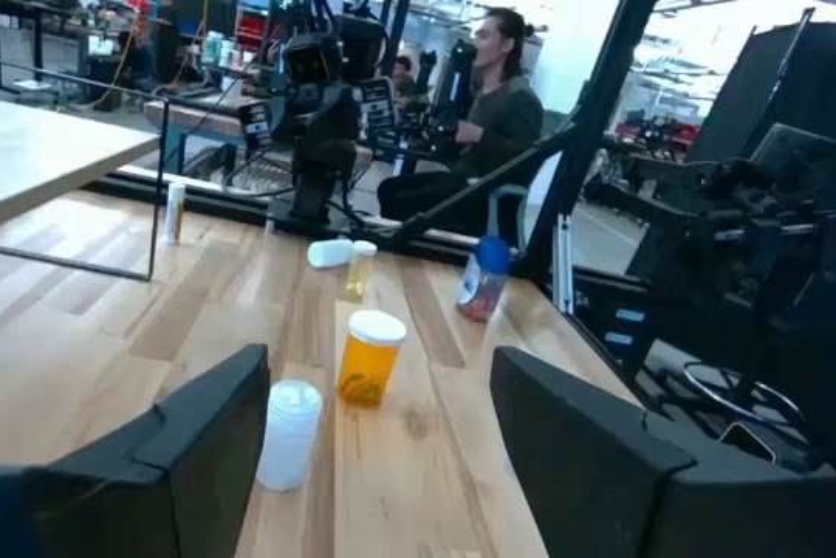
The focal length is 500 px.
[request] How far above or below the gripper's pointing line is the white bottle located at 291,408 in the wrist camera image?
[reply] 111 millimetres down
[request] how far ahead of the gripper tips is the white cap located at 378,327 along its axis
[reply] 255 millimetres
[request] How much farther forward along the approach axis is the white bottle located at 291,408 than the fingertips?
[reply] 150 millimetres
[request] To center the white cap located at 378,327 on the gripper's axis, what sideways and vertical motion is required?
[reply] 14 millimetres to the right; 108 millimetres down
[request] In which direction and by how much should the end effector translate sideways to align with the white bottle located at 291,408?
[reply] 41 millimetres to the left
